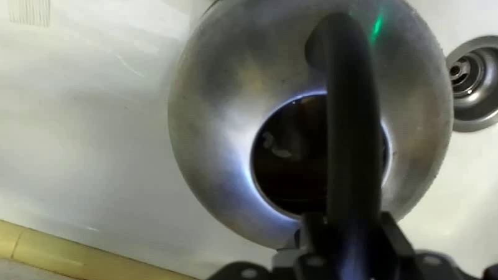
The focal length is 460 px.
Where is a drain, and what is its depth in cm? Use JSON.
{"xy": [490, 85], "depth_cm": 51.5}
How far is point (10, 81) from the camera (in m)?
0.451
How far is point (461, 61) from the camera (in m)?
0.504
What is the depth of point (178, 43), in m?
0.453
